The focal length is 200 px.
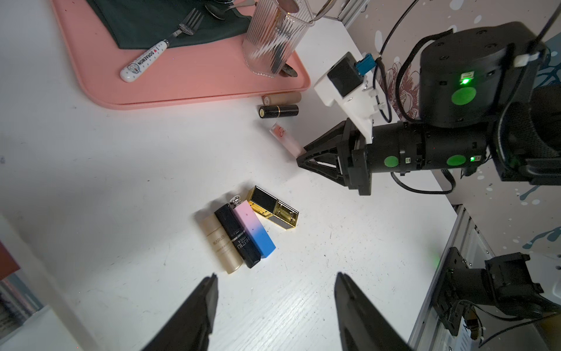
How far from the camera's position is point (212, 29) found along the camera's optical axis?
341 mm

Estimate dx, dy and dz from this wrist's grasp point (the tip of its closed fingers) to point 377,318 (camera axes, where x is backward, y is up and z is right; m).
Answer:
(0.029, 0.004, 0.034)

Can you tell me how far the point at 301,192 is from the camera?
327 millimetres

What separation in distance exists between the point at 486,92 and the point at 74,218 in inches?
14.81

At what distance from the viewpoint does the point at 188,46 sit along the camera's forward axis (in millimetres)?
313

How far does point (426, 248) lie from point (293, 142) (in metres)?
0.407

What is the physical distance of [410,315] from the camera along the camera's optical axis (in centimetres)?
35.4

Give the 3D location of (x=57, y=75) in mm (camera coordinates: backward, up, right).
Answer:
(-215, 98, -240)

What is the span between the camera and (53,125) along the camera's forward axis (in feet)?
0.649

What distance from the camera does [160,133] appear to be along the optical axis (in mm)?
247

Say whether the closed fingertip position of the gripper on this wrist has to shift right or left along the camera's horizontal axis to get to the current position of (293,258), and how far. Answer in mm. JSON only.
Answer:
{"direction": "right", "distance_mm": 24}

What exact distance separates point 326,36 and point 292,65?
248mm

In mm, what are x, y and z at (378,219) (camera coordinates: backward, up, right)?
(-404, -93, 208)

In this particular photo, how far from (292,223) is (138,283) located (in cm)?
17.8

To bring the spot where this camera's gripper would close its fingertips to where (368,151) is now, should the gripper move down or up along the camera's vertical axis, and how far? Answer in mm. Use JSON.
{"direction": "up", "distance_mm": 73}

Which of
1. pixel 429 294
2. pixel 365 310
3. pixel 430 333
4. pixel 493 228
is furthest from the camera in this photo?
pixel 493 228

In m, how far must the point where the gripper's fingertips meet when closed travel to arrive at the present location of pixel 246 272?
0.163

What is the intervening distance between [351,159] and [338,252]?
158mm

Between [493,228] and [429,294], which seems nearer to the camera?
[429,294]

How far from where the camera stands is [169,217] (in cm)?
22.0

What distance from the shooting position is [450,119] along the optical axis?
18.7 cm

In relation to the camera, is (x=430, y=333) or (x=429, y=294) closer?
(x=430, y=333)

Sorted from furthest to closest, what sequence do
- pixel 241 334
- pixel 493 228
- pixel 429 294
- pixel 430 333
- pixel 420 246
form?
pixel 493 228 > pixel 420 246 > pixel 429 294 > pixel 430 333 > pixel 241 334

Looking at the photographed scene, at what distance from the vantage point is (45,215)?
0.174 m

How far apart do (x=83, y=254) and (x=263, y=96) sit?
1.013 feet

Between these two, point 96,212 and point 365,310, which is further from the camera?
point 96,212

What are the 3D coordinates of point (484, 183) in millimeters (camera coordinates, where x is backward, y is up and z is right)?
(-597, -35, 631)
